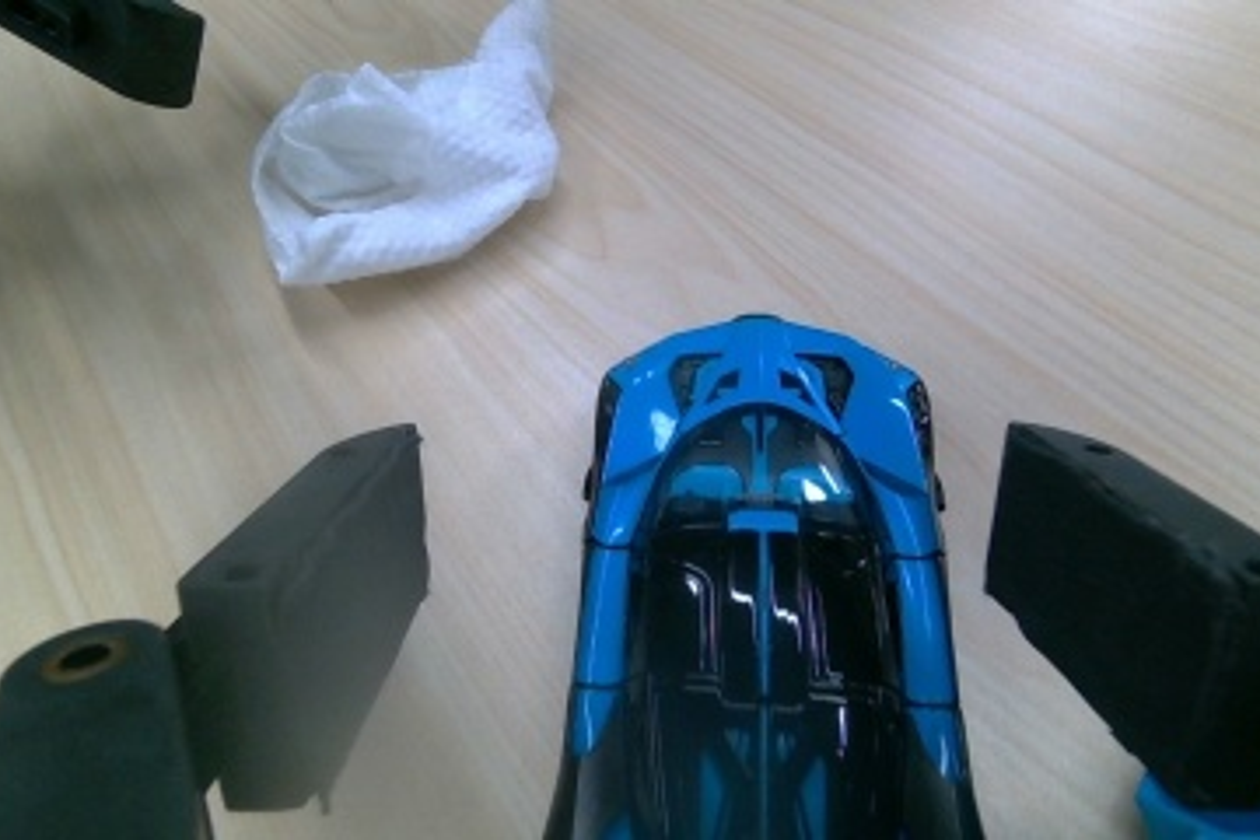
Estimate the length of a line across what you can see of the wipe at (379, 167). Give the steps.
Physical size ~ 8.5 cm
Edge pixels: (261, 212), (546, 105)
Apparent size = sqrt((546 - 261)**2 + (212 - 105)**2) = 304 px
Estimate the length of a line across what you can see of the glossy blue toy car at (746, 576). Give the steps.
Physical size ~ 6.0 cm
Edge pixels: (586, 579), (943, 574)
Apparent size = sqrt((943 - 586)**2 + (579 - 574)**2) = 357 px
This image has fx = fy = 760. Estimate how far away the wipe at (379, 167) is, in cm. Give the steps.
Distance = focal length * physical size / apparent size = 760 * 8.5 / 304 = 21.2 cm
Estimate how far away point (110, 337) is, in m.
0.219
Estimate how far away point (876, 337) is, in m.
0.190
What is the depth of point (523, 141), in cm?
21.6
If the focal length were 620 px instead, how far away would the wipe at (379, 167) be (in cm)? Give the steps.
Distance = focal length * physical size / apparent size = 620 * 8.5 / 304 = 17.3 cm
